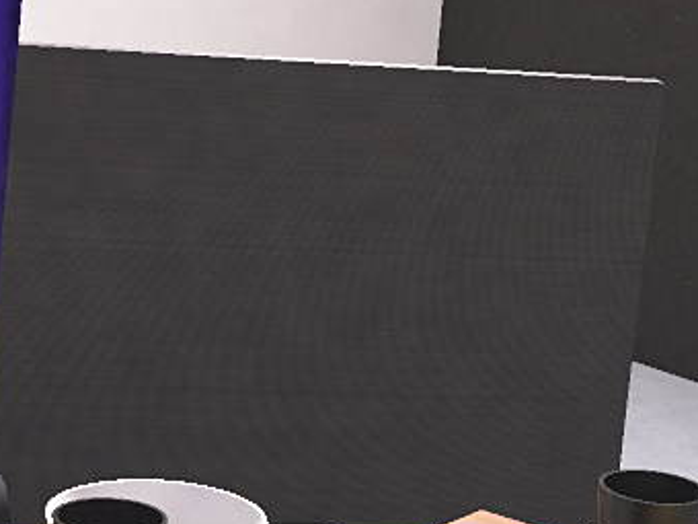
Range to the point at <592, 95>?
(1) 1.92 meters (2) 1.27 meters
1

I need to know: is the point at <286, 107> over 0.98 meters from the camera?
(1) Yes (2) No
1

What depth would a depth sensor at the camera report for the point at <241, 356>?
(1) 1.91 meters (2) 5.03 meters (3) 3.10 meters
1

